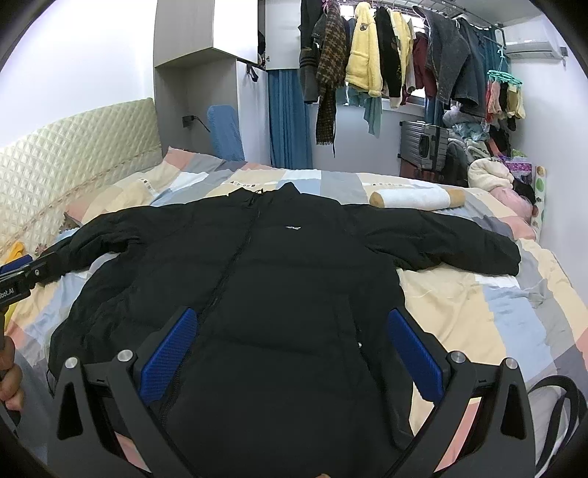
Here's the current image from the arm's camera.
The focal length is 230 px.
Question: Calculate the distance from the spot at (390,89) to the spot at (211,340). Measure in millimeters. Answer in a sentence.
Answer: Taking depth into account, the spot at (390,89) and the spot at (211,340) are 1430 mm apart.

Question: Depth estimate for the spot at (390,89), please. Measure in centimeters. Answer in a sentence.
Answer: The distance from the camera to the spot at (390,89) is 100.4 cm.

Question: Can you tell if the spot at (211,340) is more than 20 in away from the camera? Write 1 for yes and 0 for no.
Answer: 0

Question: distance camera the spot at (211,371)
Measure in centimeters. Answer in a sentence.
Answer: The spot at (211,371) lies at roughly 20.6 cm from the camera.

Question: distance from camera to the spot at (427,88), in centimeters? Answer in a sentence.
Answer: Seen from the camera, the spot at (427,88) lies at a depth of 119.4 cm.

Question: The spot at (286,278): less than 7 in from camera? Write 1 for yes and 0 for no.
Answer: 0

